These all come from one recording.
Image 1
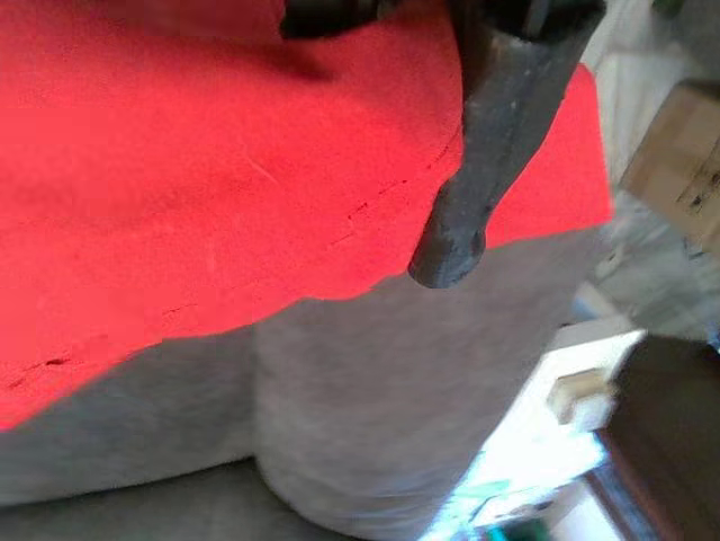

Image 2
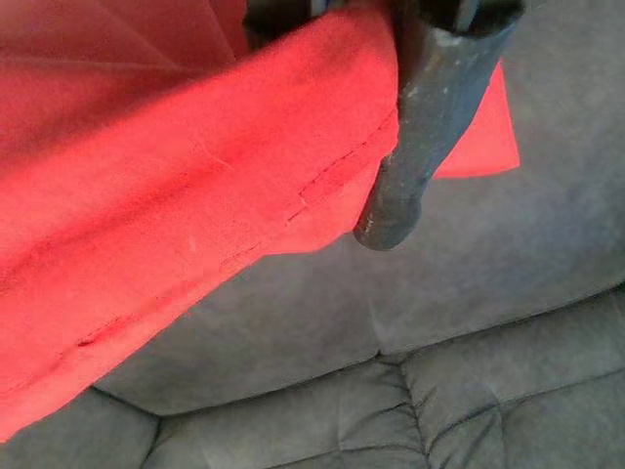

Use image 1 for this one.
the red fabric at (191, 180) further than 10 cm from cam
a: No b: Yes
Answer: a
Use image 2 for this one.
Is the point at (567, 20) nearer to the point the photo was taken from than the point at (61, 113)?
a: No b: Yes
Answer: a
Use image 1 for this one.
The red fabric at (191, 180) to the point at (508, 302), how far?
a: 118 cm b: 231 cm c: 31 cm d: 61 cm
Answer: c
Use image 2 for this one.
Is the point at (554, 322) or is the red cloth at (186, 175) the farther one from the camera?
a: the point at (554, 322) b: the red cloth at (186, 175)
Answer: a
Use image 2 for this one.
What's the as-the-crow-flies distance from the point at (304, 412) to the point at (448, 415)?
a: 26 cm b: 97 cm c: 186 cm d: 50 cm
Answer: a
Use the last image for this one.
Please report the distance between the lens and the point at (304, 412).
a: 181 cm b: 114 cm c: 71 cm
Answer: c
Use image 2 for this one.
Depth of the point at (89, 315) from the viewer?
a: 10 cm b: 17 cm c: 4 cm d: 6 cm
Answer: d
